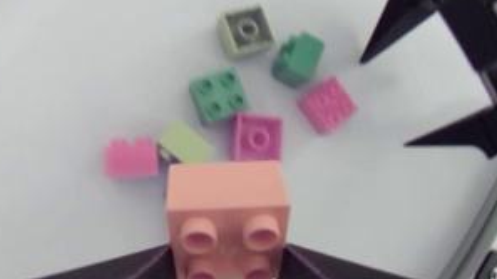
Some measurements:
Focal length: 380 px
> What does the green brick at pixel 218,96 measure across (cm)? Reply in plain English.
The green brick at pixel 218,96: about 3.4 centimeters.
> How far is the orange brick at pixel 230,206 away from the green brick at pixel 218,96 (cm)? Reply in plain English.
I get 16.0 centimeters.
